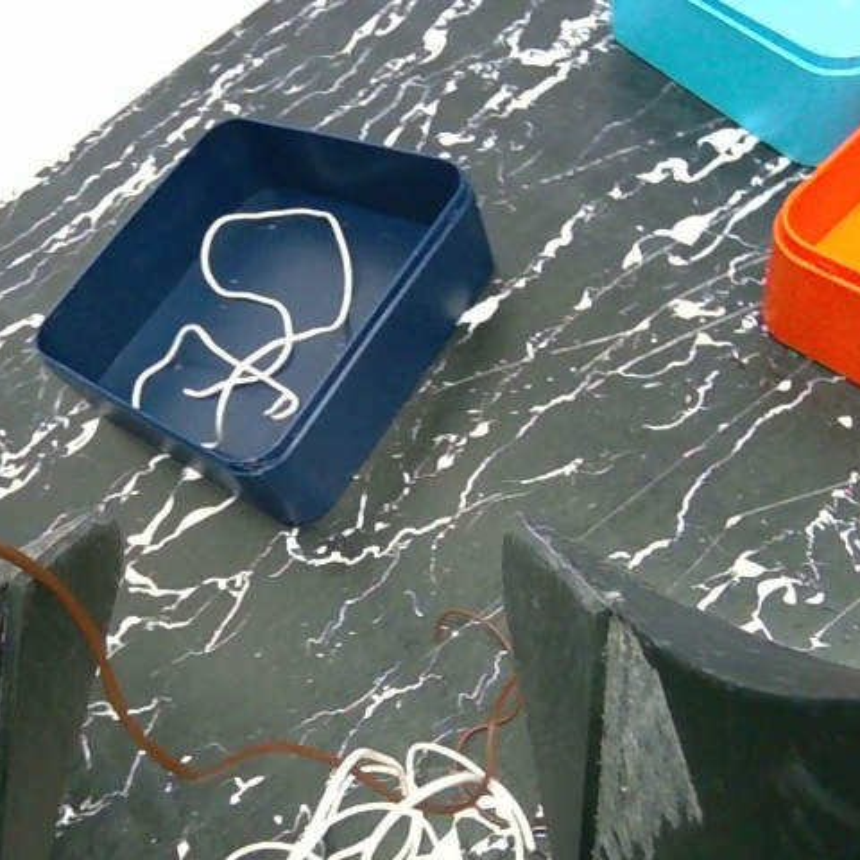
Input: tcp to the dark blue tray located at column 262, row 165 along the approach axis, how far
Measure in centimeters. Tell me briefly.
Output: Approx. 35.8 centimeters.
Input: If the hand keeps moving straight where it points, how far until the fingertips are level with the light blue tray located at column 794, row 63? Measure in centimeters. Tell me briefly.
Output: 26.0 centimeters.
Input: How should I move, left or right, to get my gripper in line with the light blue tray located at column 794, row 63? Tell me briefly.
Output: Right!
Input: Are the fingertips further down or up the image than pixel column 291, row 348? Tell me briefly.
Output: In the image, the fingertips appear further down.
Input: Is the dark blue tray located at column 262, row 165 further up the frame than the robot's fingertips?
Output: Yes.
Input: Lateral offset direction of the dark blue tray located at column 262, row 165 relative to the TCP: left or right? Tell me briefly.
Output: Confirmed: left.
